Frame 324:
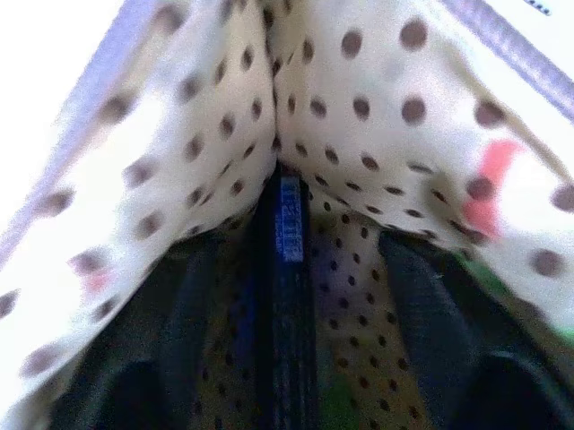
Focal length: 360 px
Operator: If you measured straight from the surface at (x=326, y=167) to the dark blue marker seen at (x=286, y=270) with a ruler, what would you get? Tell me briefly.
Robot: I'd say 30 mm.
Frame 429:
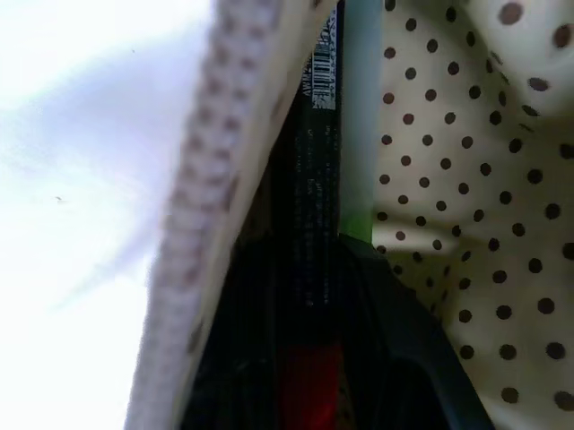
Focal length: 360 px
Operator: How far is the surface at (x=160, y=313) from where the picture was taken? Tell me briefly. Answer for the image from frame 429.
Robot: 62 mm or so.
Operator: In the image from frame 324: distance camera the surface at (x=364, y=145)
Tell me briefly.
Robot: Looks like 68 mm.
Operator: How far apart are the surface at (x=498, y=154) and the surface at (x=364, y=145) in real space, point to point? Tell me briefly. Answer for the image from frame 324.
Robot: roughly 23 mm
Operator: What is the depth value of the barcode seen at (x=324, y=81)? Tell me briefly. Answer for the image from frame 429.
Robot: The barcode seen at (x=324, y=81) sits about 81 mm away.
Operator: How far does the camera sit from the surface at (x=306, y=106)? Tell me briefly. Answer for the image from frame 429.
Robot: About 82 mm.
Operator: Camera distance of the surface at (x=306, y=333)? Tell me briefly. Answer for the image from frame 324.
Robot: That's 93 mm.
